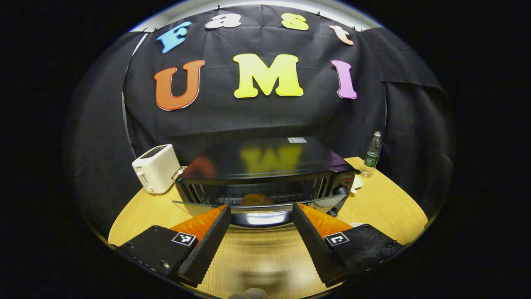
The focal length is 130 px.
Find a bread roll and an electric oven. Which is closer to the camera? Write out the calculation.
Bread roll: at (256, 199), depth ≈ 25.2 cm
Electric oven: at (265, 174), depth ≈ 19.6 cm
Compare the depths: 19.6 < 25.2
Answer: electric oven
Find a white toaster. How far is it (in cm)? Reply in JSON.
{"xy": [155, 168], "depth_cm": 33.4}
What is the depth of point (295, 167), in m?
0.210
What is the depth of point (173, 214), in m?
0.290
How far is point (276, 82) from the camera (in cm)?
52.4
